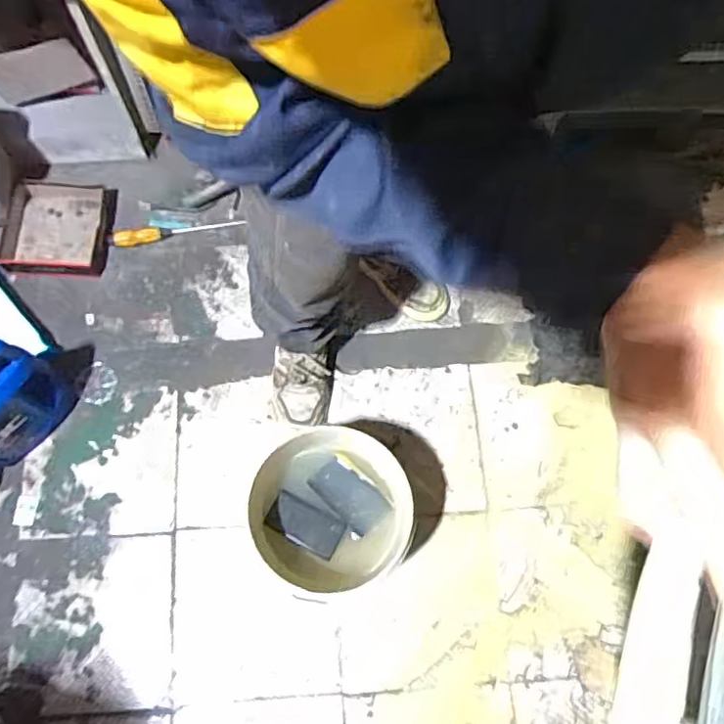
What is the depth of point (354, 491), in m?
1.095
